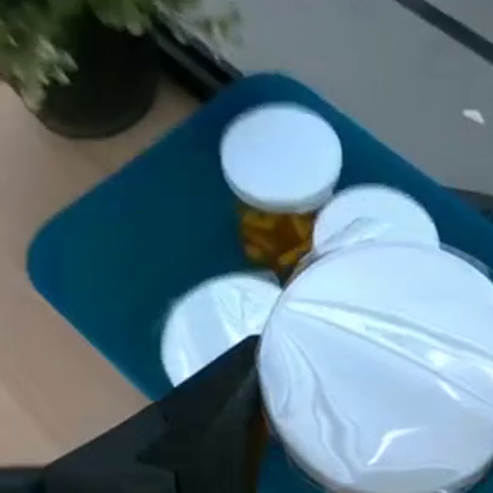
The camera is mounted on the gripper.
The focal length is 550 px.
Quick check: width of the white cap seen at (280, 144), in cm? 4.4 centimetres
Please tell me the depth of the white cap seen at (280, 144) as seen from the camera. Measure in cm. 20.6 centimetres
